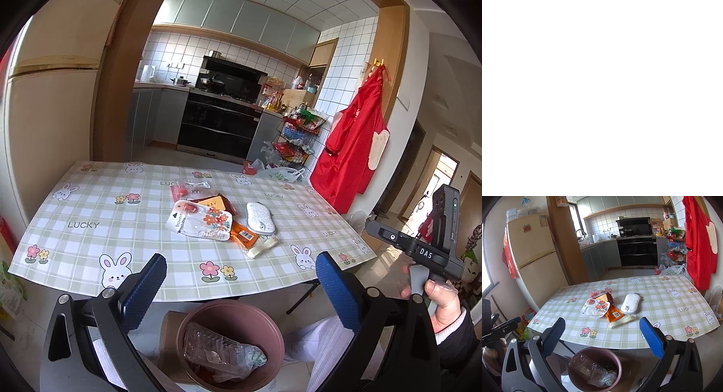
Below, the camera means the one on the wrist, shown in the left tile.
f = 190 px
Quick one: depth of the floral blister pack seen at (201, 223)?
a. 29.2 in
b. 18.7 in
b
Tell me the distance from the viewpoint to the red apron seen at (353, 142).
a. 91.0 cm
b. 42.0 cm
a
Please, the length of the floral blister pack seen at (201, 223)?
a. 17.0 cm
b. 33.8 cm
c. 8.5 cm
a
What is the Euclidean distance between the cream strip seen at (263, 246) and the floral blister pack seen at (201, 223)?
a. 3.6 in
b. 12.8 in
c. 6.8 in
c
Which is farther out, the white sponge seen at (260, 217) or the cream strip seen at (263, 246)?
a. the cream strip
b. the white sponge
b
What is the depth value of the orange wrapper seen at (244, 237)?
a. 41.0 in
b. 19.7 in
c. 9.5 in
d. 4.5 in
b
